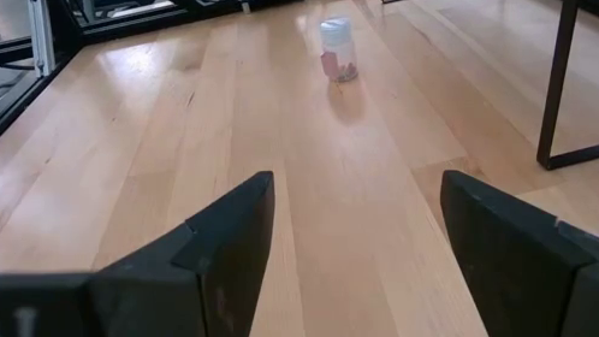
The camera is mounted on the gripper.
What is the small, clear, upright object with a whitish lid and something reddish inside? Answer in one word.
Jar
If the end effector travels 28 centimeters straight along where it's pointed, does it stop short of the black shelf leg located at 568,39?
no
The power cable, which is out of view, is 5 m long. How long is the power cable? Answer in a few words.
5 m
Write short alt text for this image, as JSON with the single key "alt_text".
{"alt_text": "Dark gripper fingers over a light wooden floor with a small lidded container ahead"}
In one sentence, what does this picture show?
A view between two dark gripper fingers of a light wooden floor, with a small clear container with a whitish lid standing on it and black metal frames near the edges.
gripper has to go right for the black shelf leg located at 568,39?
yes
